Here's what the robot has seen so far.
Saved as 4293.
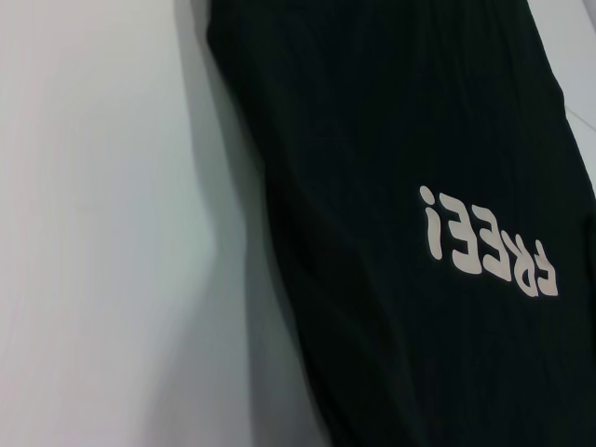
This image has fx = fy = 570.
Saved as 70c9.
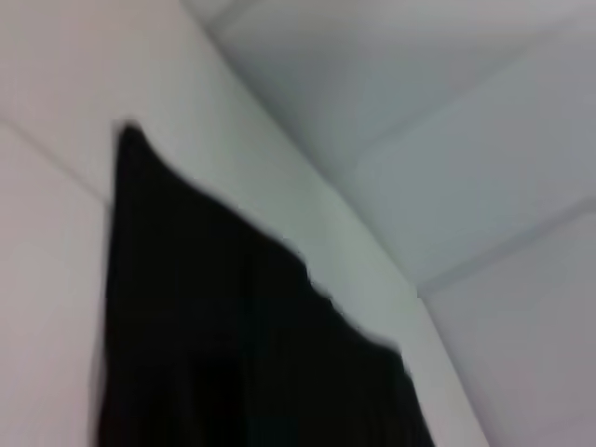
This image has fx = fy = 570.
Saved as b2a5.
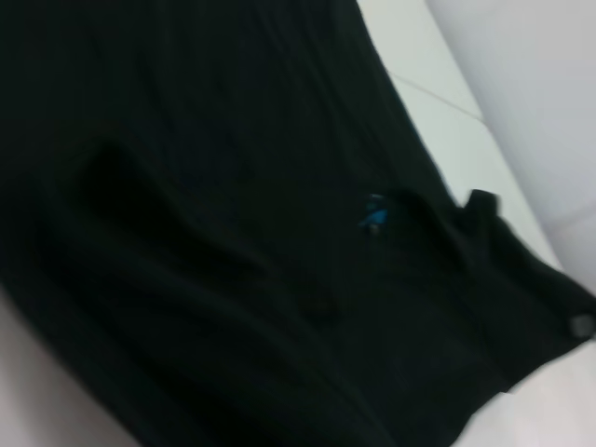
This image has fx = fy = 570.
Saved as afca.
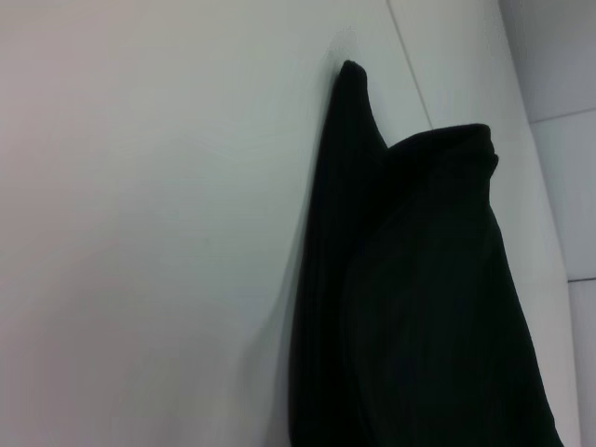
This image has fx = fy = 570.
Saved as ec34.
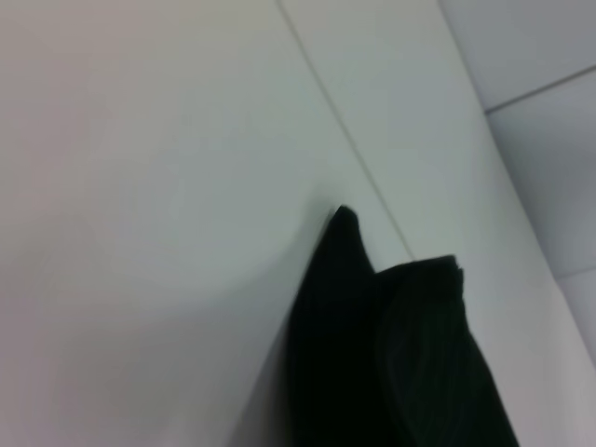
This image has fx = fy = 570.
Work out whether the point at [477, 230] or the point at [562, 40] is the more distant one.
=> point at [562, 40]
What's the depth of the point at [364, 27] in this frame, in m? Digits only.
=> 0.505
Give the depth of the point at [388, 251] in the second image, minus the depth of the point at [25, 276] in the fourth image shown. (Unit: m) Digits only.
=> 1.023
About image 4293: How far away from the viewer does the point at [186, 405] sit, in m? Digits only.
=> 0.188
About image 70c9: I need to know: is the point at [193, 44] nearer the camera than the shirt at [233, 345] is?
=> No.
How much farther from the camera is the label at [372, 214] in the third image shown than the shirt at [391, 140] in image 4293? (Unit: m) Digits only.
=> 0.085
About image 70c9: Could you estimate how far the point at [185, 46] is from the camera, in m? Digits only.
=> 0.734
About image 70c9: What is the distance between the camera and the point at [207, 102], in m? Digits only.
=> 0.667
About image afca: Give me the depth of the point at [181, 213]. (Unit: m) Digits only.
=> 0.154
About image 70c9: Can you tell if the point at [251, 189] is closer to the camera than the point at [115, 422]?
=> No.
